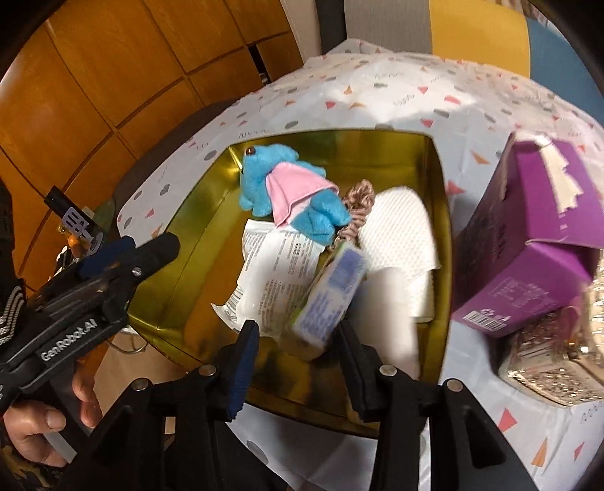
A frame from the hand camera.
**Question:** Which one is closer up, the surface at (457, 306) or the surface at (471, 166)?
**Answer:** the surface at (457, 306)

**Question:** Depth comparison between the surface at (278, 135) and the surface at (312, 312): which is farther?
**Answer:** the surface at (278, 135)

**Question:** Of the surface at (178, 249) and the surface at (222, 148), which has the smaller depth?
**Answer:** the surface at (178, 249)

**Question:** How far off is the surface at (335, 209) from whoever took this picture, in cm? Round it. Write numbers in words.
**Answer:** eighteen centimetres

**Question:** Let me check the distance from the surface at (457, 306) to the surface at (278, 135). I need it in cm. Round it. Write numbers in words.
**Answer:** twenty-eight centimetres

